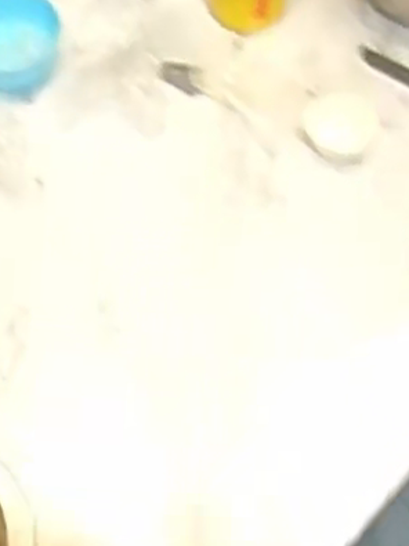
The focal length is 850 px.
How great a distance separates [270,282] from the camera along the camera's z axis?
85.2 cm

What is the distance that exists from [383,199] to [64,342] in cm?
37.0

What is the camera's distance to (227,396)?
0.79 m

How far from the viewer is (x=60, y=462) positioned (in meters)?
0.74

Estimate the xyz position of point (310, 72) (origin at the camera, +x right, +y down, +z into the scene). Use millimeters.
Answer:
(110, -210, 954)

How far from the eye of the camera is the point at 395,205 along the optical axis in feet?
3.05

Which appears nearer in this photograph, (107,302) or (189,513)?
(189,513)

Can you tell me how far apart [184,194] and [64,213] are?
0.12m

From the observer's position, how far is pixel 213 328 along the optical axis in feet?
2.68

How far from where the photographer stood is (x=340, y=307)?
2.803ft

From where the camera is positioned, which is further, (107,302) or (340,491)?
(107,302)

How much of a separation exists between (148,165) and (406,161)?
27.3 cm

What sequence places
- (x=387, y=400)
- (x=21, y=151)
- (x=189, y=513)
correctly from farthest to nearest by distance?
(x=21, y=151) → (x=387, y=400) → (x=189, y=513)

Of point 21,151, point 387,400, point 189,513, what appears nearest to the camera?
point 189,513

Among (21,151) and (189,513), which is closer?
(189,513)

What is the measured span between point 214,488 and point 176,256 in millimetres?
238

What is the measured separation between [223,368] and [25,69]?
411 mm

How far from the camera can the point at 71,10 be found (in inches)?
39.70

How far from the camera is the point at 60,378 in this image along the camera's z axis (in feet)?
2.56

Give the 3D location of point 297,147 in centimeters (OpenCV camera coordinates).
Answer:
(9.5, -12.8, 92.2)

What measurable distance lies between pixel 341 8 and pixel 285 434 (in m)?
0.53

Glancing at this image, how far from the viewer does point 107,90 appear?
925 mm

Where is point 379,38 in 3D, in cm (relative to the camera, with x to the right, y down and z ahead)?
(19.3, -26.0, 102.1)
